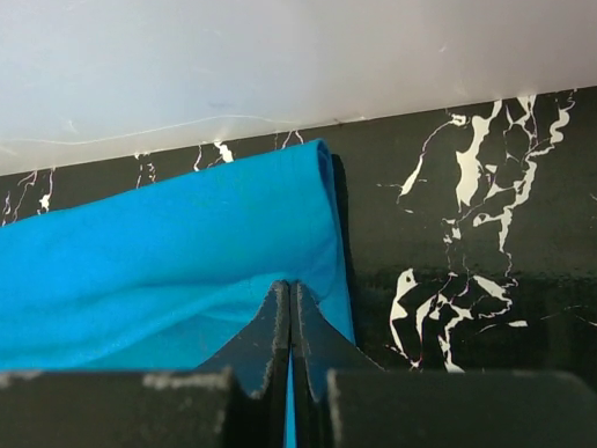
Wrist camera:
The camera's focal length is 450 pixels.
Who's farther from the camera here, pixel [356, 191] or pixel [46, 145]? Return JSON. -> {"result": "pixel [46, 145]"}
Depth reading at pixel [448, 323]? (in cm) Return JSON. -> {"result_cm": 17.9}
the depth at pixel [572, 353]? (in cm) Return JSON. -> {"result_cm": 16.0}
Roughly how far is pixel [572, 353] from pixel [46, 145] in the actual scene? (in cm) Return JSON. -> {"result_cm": 27.7}
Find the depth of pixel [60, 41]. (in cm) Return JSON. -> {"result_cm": 15.7}
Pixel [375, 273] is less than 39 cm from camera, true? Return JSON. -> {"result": true}
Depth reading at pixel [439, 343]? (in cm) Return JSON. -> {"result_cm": 17.9}
